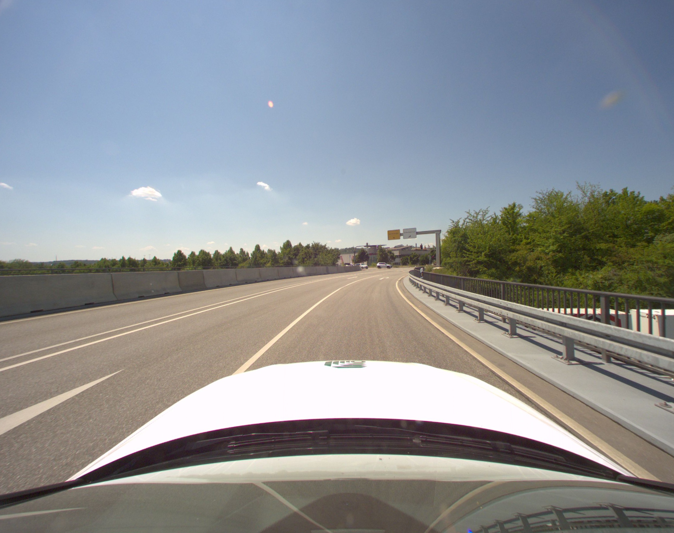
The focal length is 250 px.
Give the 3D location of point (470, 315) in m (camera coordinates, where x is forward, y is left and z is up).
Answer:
(7.30, -3.72, -1.43)

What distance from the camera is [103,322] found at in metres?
6.93

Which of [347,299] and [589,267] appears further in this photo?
[589,267]

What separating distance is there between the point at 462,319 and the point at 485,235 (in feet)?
105

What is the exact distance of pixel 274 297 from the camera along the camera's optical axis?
12295 millimetres

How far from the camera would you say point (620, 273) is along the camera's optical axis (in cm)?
2447

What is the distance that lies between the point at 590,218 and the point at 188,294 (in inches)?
1593

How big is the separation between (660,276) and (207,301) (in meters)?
38.6

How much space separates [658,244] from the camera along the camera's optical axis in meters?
26.0

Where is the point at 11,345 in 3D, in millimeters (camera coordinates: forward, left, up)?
(4921, 6441, -1541)

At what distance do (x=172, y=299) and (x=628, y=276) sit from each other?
36.8m

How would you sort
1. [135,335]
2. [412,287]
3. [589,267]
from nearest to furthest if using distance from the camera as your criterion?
[135,335] → [412,287] → [589,267]

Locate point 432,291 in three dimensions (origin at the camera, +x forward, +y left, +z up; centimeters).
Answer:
(1170, -418, -123)

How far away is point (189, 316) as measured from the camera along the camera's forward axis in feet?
25.5

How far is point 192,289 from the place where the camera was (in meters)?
14.5

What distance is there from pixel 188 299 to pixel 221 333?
7.21 m

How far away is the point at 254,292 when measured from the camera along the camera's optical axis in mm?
14328

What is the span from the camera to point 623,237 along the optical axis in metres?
28.8

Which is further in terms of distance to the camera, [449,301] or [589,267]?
[589,267]

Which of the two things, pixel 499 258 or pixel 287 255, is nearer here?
pixel 499 258

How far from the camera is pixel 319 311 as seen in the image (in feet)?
28.6

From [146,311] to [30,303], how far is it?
307cm

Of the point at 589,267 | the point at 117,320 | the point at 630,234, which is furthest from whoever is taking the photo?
the point at 630,234
